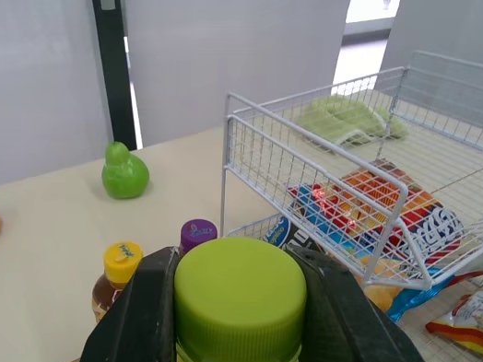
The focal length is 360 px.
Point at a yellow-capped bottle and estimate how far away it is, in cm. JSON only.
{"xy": [123, 255], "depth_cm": 25.5}
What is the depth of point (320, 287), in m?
0.07
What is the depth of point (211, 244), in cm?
9.2
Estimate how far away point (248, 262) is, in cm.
8.7
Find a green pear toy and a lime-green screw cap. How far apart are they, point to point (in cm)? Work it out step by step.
Green pear toy: at (125, 172), depth ≈ 55.7 cm
Lime-green screw cap: at (240, 286), depth ≈ 8.0 cm
Offset in the image plane ≈ 15.0 cm
Depth offset = 55.7 − 8.0 = 47.7 cm
Total distance = √(offset in the image plane² + depth offset²) = √(15.0² + 47.7²) = 50.0 cm
